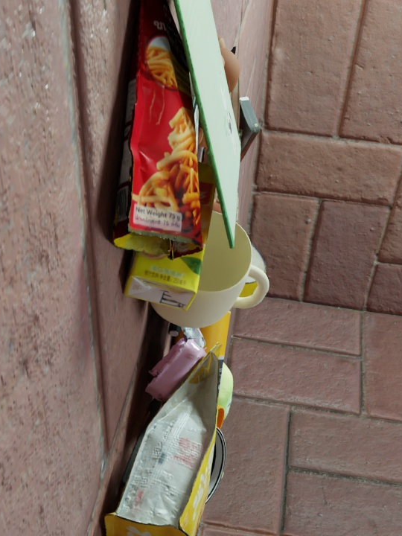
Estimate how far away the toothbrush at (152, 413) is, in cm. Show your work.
Opposite edges: (160, 400), (120, 484)
True size across the view: about 10.5 cm
Apparent size = sqrt((160 - 120)^2 + (484 - 400)^2) = 93 px
Focal length: about 680 px
Depth = focal length * true size / apparent size = 680 * 10.5 / 93 = 76.8 cm
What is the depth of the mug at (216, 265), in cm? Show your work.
Opposite edges: (241, 226), (177, 325)
True size across the view: about 11.6 cm
Apparent size = sqrt((241 - 177)^2 + (325 - 226)^2) = 118 px
Depth = focal length * true size / apparent size = 680 * 11.6 / 118 = 66.8 cm
